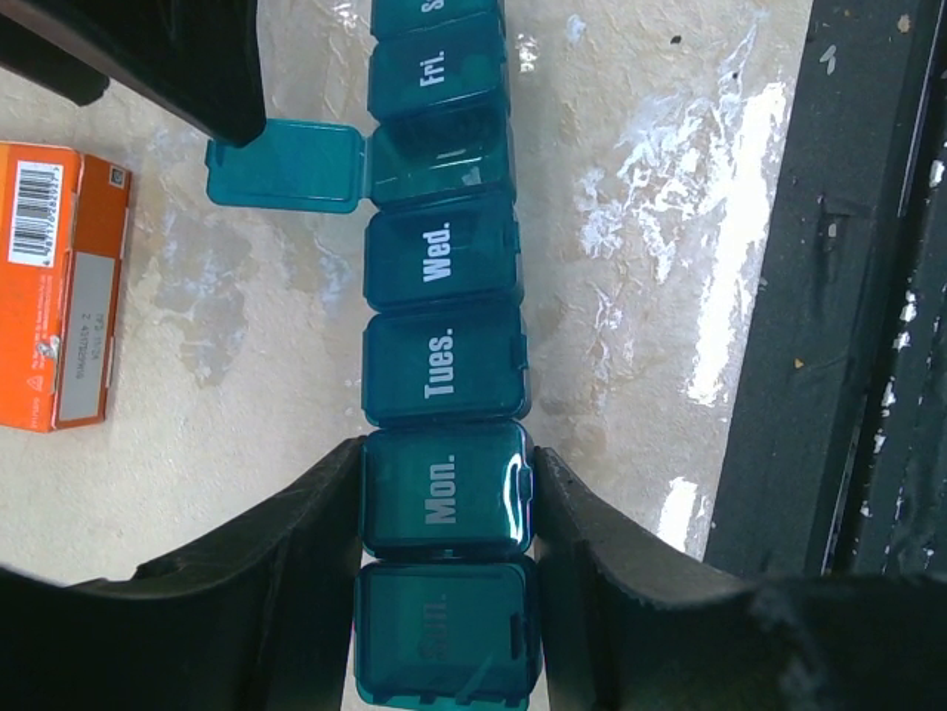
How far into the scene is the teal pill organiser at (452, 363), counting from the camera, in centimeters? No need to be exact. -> about 13 centimeters
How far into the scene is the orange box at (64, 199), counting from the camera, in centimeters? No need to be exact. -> about 19 centimeters
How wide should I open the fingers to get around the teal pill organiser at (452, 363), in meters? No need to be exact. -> about 0.03 meters
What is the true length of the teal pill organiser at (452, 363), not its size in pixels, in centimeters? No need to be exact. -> about 4 centimeters
